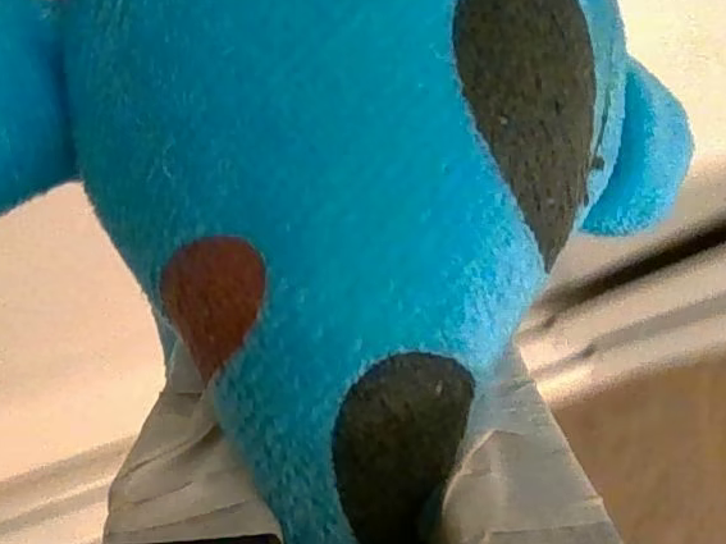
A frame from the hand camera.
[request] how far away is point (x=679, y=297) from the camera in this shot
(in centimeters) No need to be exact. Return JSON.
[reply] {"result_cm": 78}
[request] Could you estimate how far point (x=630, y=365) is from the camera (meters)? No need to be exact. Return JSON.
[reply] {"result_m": 0.91}
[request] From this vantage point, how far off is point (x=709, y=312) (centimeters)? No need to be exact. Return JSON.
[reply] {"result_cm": 78}
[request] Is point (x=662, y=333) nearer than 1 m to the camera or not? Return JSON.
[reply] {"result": true}
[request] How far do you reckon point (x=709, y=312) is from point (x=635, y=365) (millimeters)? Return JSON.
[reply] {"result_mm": 138}
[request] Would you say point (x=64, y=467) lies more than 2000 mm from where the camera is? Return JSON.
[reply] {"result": false}
